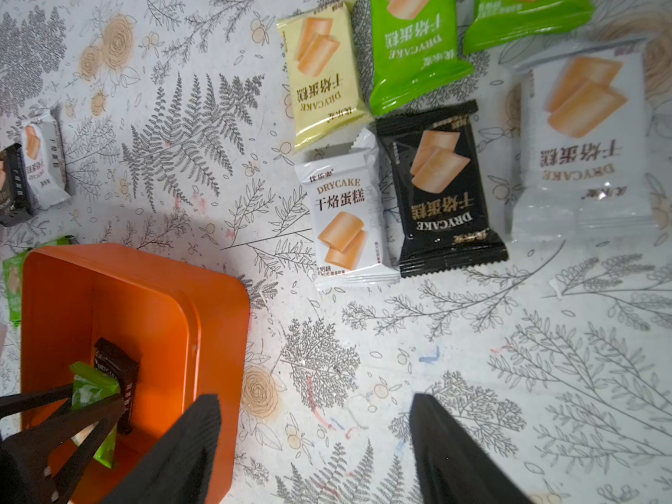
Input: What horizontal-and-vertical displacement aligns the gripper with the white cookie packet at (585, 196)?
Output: right by 127 millimetres / up by 45 millimetres
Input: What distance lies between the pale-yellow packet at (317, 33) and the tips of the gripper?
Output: 191 millimetres
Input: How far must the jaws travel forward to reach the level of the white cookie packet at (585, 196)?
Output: 71 millimetres
